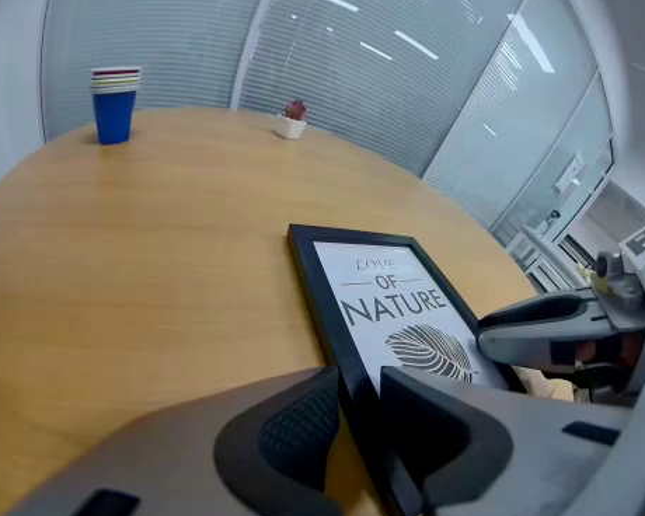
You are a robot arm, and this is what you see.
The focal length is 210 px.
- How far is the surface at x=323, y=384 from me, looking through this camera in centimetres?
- About 8.5 centimeters.
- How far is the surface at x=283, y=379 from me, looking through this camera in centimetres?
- About 8.7 centimeters.
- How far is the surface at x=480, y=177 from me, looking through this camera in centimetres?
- About 123.9 centimeters.
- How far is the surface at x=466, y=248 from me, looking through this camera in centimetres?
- About 32.5 centimeters.
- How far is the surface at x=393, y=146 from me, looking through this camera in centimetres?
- About 105.8 centimeters.
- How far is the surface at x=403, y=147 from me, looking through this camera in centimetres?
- About 106.6 centimeters.
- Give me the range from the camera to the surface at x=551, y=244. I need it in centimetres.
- About 107.3 centimeters.
